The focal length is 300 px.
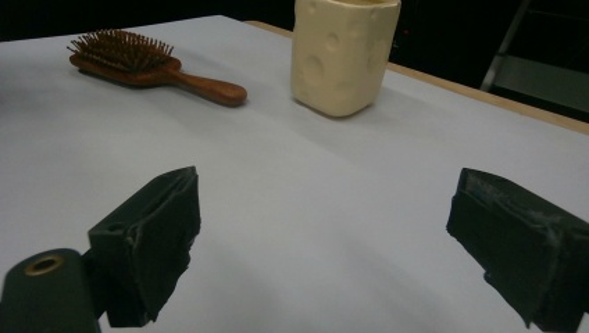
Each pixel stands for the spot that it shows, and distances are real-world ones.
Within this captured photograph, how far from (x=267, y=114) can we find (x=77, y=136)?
0.18 meters

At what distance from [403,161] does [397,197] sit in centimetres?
5.1

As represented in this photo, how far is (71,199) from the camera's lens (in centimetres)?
20.8

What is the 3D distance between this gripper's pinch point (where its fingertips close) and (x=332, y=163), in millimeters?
151

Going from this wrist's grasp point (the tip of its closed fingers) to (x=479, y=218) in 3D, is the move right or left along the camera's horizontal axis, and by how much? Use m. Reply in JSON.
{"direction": "right", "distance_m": 0.040}

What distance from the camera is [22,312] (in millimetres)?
49

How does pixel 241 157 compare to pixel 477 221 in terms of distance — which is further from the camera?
pixel 241 157

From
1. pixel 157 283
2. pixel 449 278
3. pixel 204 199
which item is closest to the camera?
pixel 157 283

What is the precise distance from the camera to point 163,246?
7.2 cm

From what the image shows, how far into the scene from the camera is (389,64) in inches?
21.10

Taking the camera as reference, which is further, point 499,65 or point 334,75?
point 499,65

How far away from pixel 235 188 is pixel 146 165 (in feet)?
0.25

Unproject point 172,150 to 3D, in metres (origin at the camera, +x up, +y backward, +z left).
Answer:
(0.013, -0.260, 0.104)

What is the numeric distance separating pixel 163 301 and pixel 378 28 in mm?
279

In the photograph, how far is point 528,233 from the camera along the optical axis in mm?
64

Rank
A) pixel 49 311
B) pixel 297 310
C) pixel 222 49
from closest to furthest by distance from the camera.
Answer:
pixel 49 311
pixel 297 310
pixel 222 49

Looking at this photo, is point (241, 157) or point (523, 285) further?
point (241, 157)

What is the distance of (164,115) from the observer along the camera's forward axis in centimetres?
30.6

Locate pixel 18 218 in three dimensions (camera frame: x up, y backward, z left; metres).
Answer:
(-0.034, -0.192, 0.176)

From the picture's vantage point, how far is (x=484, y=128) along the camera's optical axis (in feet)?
1.09

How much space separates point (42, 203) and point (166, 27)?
46.6 centimetres

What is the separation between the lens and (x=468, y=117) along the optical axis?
0.35 m

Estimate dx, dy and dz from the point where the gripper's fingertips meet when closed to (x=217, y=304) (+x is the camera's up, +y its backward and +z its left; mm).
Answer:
(-66, -45, 49)

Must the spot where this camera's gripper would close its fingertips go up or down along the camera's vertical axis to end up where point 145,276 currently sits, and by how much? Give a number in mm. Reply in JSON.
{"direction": "down", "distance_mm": 17}

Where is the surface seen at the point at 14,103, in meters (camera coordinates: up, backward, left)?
(0.064, -0.307, 0.285)

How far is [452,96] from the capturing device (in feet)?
1.30

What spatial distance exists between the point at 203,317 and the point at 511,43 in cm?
175.6
